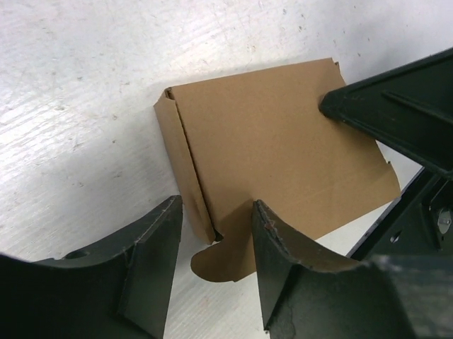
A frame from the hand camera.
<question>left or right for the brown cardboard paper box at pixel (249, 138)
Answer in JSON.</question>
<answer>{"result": "right"}</answer>
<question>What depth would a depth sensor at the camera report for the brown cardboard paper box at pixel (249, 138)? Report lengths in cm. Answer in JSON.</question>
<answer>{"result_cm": 15.6}</answer>
